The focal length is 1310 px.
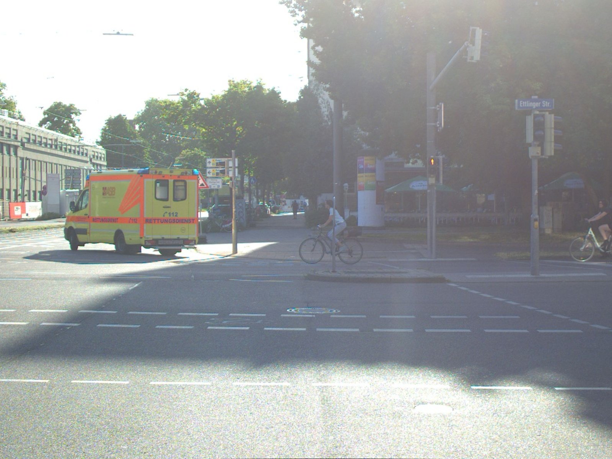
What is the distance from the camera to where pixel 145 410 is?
9.94 meters

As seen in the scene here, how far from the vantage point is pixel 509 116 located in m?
44.0

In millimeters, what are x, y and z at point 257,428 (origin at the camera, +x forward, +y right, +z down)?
(9403, -349, 1417)

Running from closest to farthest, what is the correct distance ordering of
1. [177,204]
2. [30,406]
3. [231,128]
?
[30,406]
[177,204]
[231,128]

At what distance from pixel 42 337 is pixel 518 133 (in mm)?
31605

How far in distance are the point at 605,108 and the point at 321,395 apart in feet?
133

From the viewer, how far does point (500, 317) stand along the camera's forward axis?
18.3 m

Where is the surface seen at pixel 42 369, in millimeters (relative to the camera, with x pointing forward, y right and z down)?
(12310, -2469, 1304)

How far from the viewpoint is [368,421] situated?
9.62 m

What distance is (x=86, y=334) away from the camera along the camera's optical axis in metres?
15.4

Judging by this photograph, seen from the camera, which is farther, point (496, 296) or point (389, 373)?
point (496, 296)

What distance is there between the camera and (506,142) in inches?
1751

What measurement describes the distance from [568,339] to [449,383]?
414 centimetres

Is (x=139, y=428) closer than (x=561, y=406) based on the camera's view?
Yes

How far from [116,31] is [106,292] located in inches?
1403

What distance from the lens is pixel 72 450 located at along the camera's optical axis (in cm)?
846

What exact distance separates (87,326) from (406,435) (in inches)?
314

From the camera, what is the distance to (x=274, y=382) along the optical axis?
38.5 ft

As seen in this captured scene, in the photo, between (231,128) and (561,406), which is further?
(231,128)

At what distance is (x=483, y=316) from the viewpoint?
18.3 m

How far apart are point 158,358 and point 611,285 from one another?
12065 mm

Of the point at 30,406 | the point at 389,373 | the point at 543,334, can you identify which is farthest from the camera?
the point at 543,334

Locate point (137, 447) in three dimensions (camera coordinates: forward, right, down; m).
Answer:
(8.54, -1.09, 1.41)
